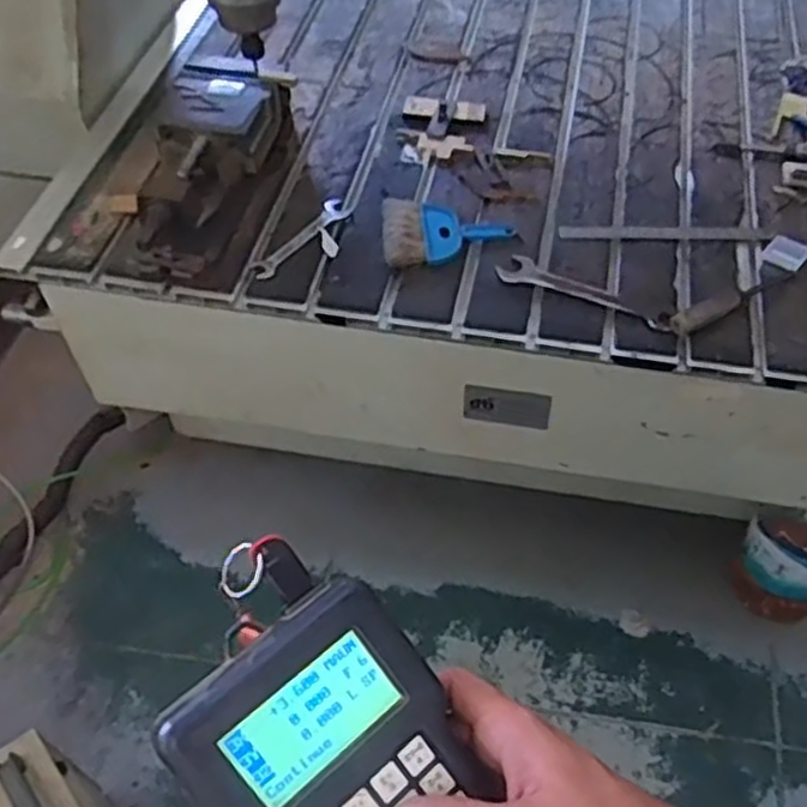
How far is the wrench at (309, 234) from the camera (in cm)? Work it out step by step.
Opposite edges: (255, 280), (341, 200)
True size parallel to the image plane: about 17.0 cm
Apparent size = sqrt((341 - 255)^2 + (280 - 200)^2) = 117 px
Focal length: about 840 px
Distance from the camera = focal length * true size / apparent size = 840 * 17.0 / 117 = 122.1 cm
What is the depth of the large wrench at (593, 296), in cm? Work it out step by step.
Opposite edges: (496, 268), (668, 323)
True size parallel to the image plane: about 24.8 cm
Apparent size = sqrt((668 - 496)^2 + (323 - 268)^2) = 181 px
Distance from the camera = focal length * true size / apparent size = 840 * 24.8 / 181 = 115.1 cm
